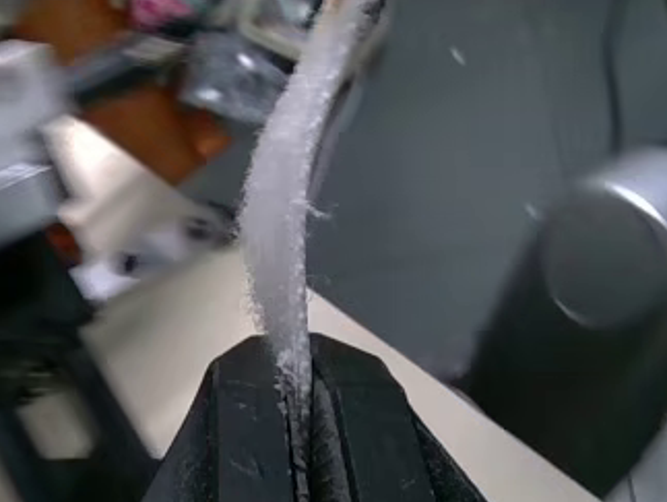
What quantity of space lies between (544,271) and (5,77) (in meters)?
0.302

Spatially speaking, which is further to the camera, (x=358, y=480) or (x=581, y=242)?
(x=581, y=242)

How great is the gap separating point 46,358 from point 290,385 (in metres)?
0.104

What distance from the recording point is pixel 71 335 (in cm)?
16.5

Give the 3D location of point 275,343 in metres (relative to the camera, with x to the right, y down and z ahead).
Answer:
(-0.006, 0.010, 0.084)

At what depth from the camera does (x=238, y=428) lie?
7.1 cm

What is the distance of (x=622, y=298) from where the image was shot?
0.370 meters

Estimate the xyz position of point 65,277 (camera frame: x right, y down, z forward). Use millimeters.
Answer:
(-55, 5, 163)

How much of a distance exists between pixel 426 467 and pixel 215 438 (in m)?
0.018

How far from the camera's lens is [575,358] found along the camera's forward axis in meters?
0.385

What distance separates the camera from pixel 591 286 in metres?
0.377

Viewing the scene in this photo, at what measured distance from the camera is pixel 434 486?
7.1cm

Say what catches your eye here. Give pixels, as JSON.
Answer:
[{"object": "white strap", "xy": [290, 195]}]

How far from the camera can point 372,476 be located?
0.225ft

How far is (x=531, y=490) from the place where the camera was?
0.202 m
